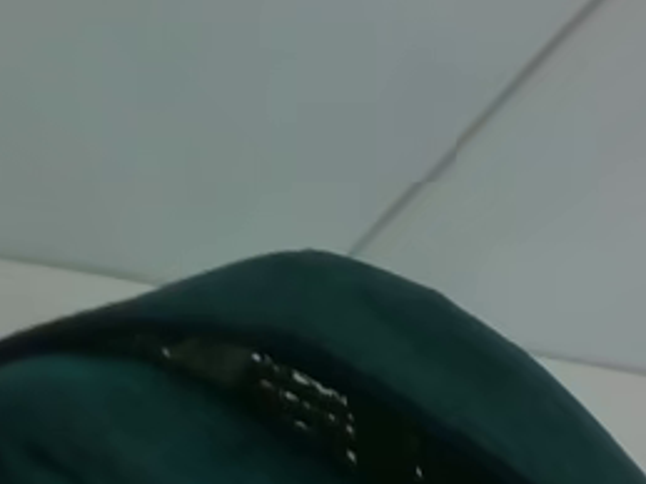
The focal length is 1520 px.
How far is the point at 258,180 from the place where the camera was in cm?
50.7

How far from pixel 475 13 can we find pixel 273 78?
6.5 centimetres

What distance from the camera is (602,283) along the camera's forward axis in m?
0.636

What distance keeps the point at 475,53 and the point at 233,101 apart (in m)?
0.080

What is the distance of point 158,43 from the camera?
44.2 centimetres

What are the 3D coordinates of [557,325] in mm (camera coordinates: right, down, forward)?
(96, 35, 651)

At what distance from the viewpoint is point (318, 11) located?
45.5cm

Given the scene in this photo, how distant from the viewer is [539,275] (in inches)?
24.21

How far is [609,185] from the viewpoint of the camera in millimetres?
581

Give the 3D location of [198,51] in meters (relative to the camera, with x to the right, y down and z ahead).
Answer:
(-0.037, -0.056, 0.450)

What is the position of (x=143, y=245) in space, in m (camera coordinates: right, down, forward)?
(-0.061, 0.001, 0.514)

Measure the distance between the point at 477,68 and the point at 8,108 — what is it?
0.502 feet

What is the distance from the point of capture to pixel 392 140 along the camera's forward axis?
0.515 metres

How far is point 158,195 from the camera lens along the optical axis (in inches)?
19.49

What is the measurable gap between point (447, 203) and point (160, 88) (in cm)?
13.8

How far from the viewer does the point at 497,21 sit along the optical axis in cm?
48.6
